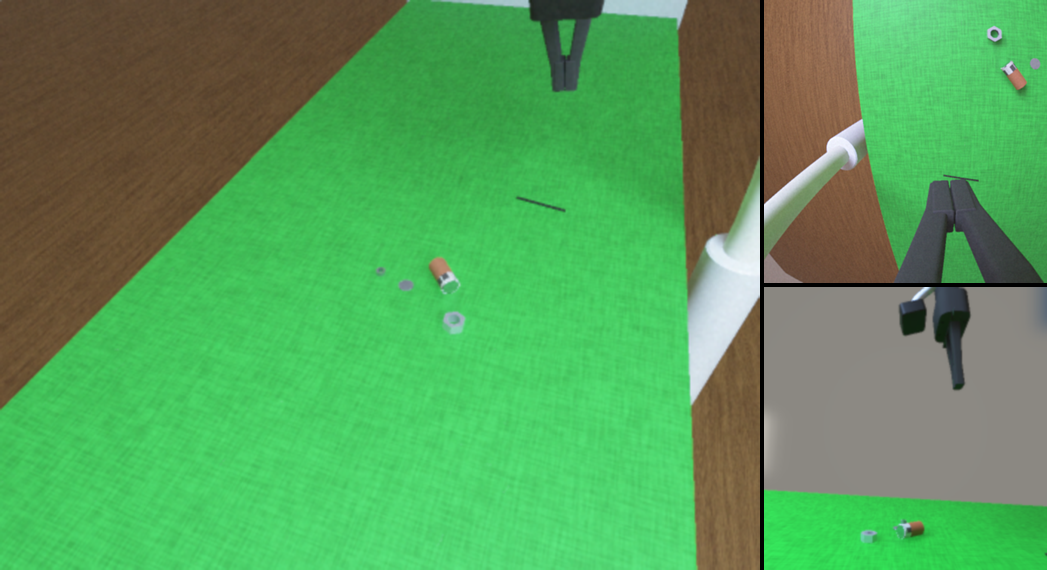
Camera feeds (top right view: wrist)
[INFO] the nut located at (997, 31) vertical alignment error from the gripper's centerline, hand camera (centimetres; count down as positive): -17.5
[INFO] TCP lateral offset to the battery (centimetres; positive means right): +13.7
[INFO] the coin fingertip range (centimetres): 32.2
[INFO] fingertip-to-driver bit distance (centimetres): 31.6
